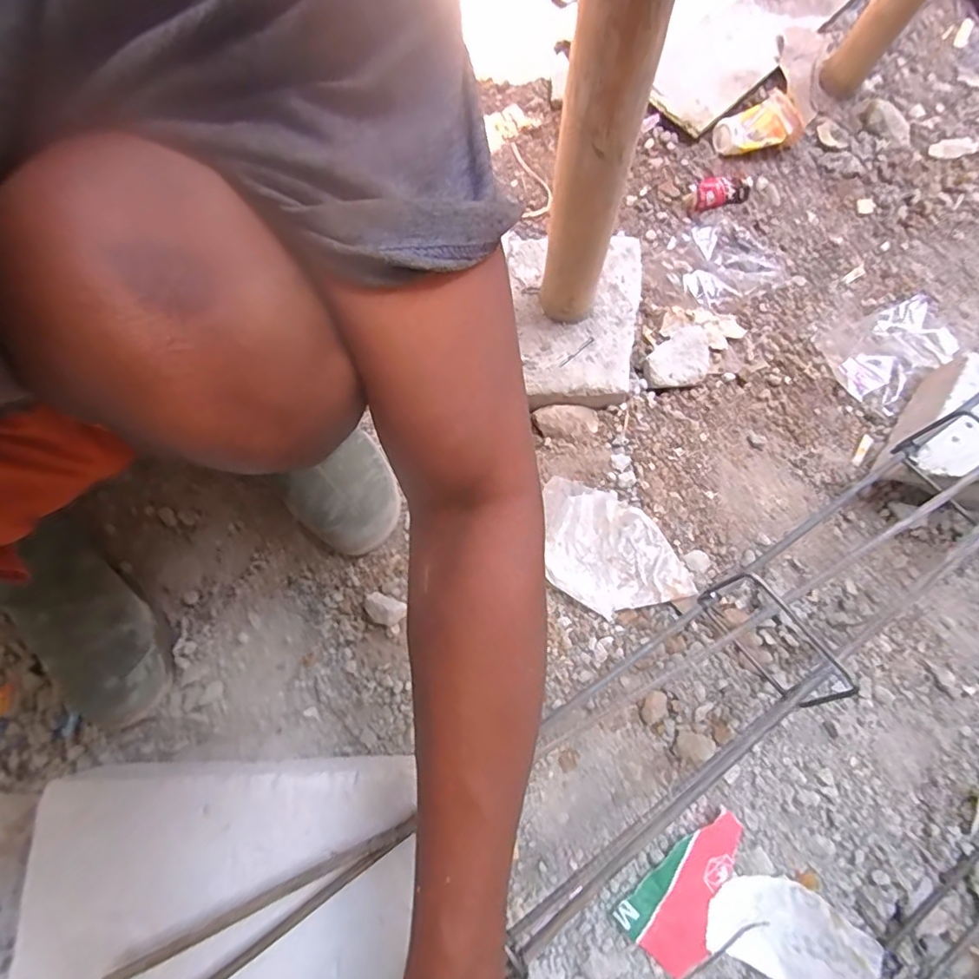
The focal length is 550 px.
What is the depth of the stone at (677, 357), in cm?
63.0
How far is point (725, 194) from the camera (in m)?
0.69
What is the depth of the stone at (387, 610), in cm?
55.7
